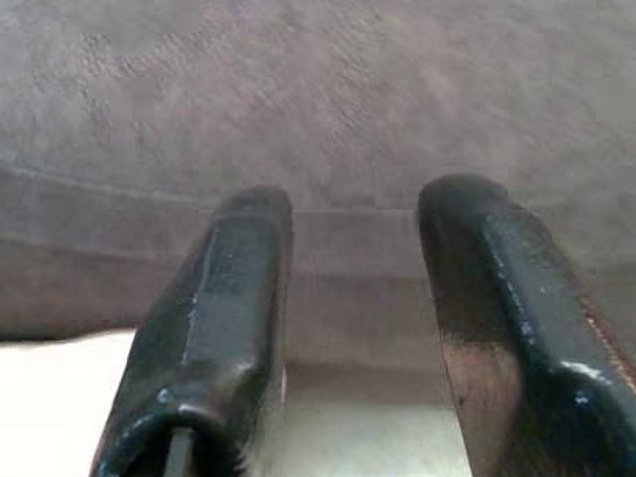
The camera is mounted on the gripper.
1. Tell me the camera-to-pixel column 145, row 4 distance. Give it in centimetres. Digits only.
28.1
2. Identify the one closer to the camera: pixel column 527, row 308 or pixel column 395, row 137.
pixel column 527, row 308
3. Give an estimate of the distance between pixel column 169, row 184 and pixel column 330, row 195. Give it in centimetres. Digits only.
7.9
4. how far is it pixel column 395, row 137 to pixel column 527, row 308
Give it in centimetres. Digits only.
21.2
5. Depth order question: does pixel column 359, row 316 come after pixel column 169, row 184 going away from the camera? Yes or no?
yes
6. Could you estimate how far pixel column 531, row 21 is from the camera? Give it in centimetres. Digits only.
28.3
